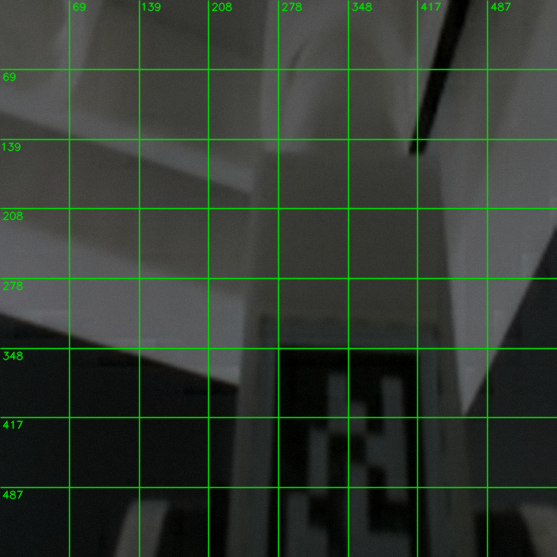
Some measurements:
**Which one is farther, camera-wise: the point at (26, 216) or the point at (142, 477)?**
point at (142, 477)

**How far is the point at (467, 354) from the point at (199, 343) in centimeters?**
7.2

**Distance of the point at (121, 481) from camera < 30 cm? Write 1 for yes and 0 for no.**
1

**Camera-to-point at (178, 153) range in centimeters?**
12.5

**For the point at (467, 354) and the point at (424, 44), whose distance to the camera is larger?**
point at (467, 354)

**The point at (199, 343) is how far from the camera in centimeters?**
14.7

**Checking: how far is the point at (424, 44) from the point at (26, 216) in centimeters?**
9.5

